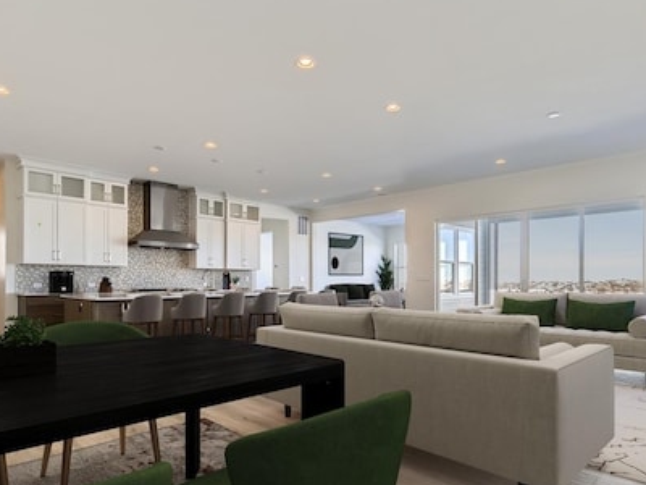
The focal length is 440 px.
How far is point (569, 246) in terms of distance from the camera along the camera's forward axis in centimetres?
649

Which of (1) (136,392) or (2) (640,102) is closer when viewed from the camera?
(1) (136,392)

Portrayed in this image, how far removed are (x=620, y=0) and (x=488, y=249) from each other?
17.3 ft

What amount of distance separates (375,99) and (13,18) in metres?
2.68

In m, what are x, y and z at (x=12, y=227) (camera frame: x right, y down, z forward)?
(-4.45, -0.20, 6.34)

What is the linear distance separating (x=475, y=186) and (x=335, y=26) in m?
5.22

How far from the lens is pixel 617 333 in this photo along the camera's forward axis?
171 inches

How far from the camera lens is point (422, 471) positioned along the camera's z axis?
228 cm

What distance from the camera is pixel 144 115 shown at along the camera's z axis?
14.8 ft

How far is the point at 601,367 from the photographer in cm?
224

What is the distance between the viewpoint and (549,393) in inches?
73.0

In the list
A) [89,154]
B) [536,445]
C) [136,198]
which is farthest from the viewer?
[136,198]

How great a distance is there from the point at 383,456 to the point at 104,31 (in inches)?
123

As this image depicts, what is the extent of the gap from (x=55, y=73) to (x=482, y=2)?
316 cm

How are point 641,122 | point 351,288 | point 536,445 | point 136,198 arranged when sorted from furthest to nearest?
point 351,288, point 136,198, point 641,122, point 536,445

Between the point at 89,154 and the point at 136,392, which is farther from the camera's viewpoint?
the point at 89,154

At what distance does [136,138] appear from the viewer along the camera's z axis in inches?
207

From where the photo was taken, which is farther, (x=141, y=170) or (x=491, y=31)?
(x=141, y=170)

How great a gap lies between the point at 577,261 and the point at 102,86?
20.9 feet

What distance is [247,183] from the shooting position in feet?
25.3

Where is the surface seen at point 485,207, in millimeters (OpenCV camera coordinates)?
(2695, -551, 7300)

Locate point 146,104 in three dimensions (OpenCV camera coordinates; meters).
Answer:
(-1.65, -1.27, 4.20)

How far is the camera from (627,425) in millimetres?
2896
